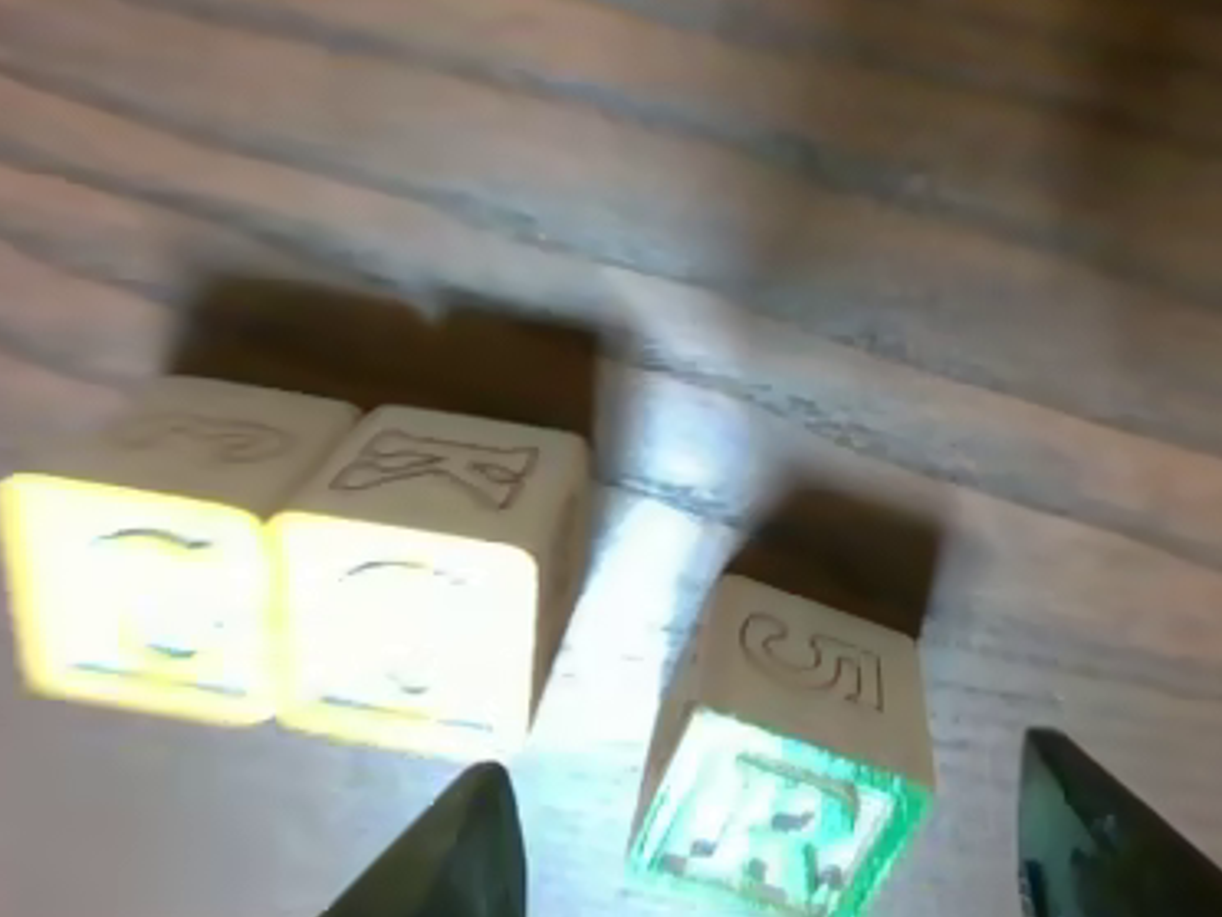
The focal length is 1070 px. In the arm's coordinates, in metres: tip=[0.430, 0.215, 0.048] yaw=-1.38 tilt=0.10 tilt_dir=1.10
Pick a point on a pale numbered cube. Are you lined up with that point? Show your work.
Pale numbered cube: pixel (790, 783)
Where the gripper would land: (769, 560)
Offset right in the image ≈ 0.004 m
Offset up in the image ≈ -0.014 m
Image right, in the arm's axes = (cos(yaw), sin(yaw)) = (cos(-1.38), sin(-1.38)) = (0.190, -0.982)
Image up, in the arm's axes = (-sin(yaw), cos(yaw)) = (0.982, 0.190)
Move = offset right × image right + offset up × image up = 0.004 × (0.190, -0.982) + (-0.014) × (0.982, 0.190) = (-0.013, -0.007) m
Target = tip + move = (0.430, 0.215) + (-0.013, -0.007) = (0.417, 0.208) m
Length of the move = √((-0.013)² + (-0.007)²) = 0.015 m
Lined up (within 0.02 m)? 0.015 < 0.02, so yes
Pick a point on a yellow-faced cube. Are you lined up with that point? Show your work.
Yellow-faced cube: pixel (133, 517)
Where the gripper would land: (769, 560)
Offset right in the image ≈ -0.068 m
Offset up in the image ≈ 0.017 m
Image right, in the arm's axes = (cos(yaw), sin(yaw)) = (cos(-1.38), sin(-1.38)) = (0.190, -0.982)
Image up, in the arm's axes = (-sin(yaw), cos(yaw)) = (0.982, 0.190)
Move = offset right × image right + offset up × image up = -0.068 × (0.190, -0.982) + 0.017 × (0.982, 0.190) = (0.004, 0.070) m
Target = tip + move = (0.430, 0.215) + (0.004, 0.070) = (0.434, 0.285) m
Length of the move = √(0.004² + 0.070²) = 0.070 m
Lined up (within 0.02 m)? 0.070 ≥ 0.02, so no
